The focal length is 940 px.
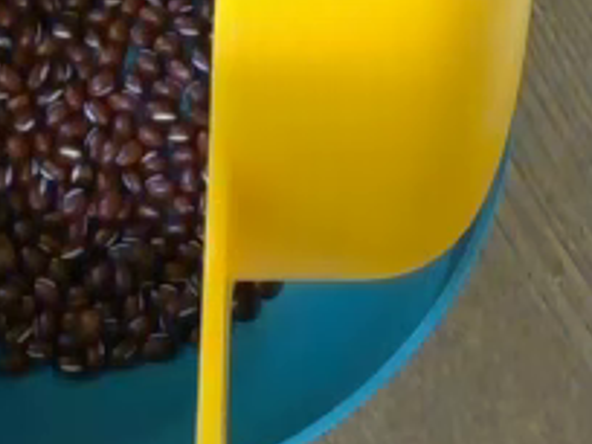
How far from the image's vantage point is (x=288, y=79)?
0.092m

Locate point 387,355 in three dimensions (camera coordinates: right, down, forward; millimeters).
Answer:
(16, 24, 170)

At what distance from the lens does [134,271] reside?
22.7 centimetres

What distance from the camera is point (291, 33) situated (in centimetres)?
9.1

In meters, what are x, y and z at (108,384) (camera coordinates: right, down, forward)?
(-0.045, 0.039, 0.223)

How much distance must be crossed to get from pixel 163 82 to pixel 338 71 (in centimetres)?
14.7

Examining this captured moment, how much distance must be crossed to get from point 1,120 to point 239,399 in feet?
0.301

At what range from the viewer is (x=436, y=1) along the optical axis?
9.2cm

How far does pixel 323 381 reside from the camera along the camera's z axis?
18.1 centimetres

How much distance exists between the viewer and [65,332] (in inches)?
8.81

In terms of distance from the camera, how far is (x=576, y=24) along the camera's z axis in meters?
0.299

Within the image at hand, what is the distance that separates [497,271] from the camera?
283 millimetres

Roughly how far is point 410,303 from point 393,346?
0.012m

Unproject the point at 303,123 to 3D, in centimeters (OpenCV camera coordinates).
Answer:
(0.1, -1.0, 9.4)

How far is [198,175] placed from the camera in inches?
9.12
